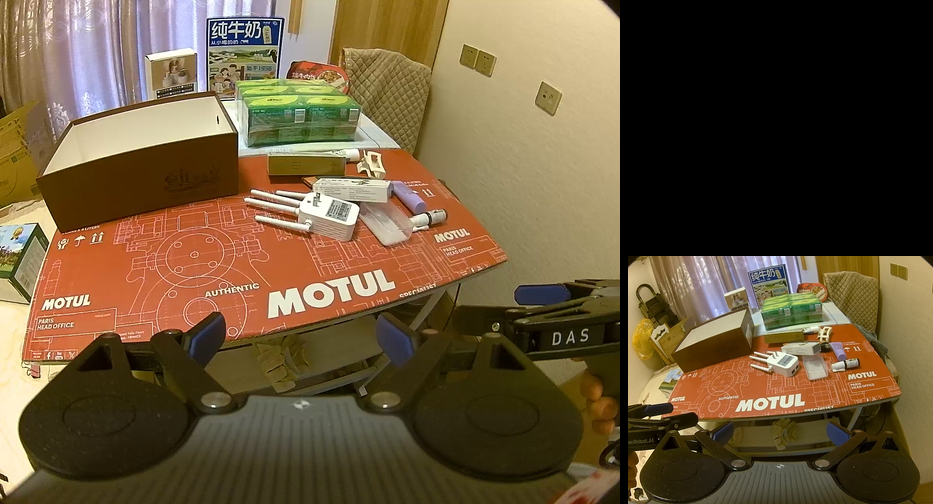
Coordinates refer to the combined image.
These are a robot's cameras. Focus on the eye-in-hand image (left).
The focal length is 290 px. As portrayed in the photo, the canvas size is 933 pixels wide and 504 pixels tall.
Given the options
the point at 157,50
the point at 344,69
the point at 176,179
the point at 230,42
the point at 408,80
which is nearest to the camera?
the point at 176,179

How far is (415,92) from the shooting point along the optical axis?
3.284 feet

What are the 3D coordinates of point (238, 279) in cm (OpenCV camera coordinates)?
(-8.2, 4.3, 36.6)

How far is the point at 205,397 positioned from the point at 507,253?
1.16 m

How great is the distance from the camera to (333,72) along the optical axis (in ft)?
2.69

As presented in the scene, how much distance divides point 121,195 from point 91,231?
0.277 feet

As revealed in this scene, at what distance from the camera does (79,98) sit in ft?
3.94

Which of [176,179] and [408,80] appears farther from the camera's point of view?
[408,80]

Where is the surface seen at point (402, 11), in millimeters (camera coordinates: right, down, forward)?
(383, -896, 785)

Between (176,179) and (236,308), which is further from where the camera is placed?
(176,179)

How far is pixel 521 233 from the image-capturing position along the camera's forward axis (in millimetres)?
826

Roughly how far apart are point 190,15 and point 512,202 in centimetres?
181.3

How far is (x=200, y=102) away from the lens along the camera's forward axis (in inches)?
21.86

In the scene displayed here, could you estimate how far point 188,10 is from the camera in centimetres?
110.9

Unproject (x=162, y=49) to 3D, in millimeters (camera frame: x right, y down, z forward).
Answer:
(-805, -1131, 1244)

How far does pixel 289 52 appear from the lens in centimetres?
119.1

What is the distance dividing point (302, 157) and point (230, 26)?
532 millimetres

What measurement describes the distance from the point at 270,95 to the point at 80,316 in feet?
1.92

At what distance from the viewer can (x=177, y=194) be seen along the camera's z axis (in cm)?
43.9

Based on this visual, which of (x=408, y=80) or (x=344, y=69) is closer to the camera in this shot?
(x=344, y=69)

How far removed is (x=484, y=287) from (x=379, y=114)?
0.83m

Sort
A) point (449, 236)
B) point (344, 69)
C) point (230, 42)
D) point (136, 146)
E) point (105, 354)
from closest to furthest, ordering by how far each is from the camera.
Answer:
point (105, 354)
point (449, 236)
point (136, 146)
point (230, 42)
point (344, 69)

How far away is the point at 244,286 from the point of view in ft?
1.18
